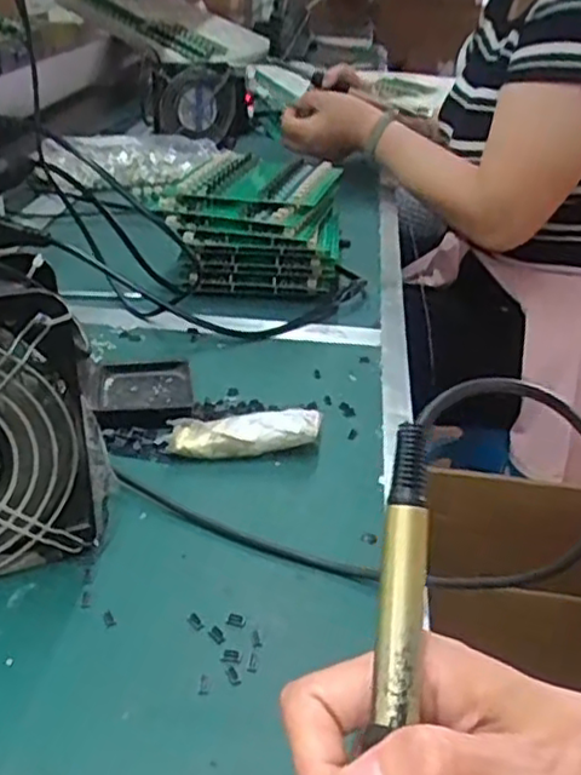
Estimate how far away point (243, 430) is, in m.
0.471
